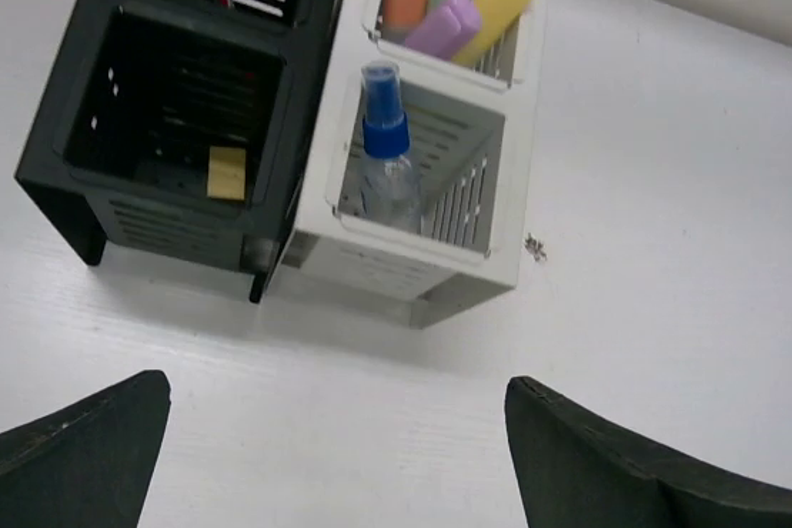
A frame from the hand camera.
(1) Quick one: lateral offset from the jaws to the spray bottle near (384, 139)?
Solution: right: 0.02 m
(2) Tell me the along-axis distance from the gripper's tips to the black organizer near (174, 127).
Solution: approximately 0.21 m
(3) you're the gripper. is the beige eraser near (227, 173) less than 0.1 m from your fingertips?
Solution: nope
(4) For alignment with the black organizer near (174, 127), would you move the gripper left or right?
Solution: left
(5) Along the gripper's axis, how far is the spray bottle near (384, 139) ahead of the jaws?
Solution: approximately 0.15 m
